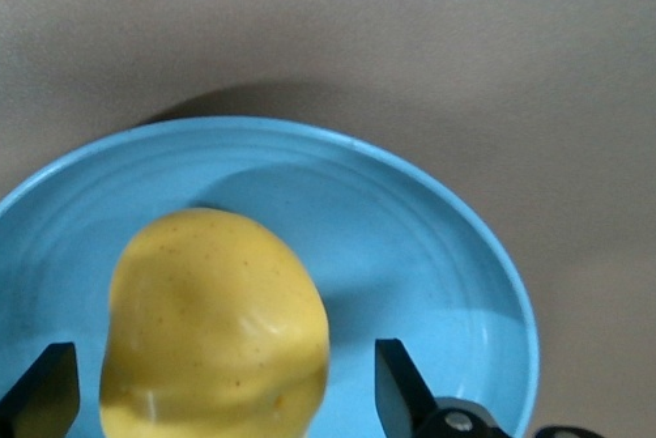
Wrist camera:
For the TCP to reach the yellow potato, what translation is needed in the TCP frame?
1 millimeter to the left, 18 millimeters up, 32 millimeters back.

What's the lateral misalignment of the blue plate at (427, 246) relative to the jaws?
66 millimeters to the right.

